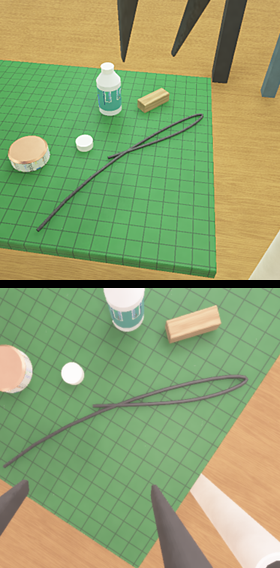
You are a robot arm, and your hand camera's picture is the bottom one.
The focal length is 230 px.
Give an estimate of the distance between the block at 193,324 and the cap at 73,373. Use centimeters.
22.6 centimeters
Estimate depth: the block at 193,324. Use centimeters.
40.3 centimeters
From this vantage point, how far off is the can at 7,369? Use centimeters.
39.9 centimeters
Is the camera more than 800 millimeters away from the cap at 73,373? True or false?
False
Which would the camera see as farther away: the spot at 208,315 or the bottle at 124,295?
The spot at 208,315
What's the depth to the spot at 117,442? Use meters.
0.437 meters
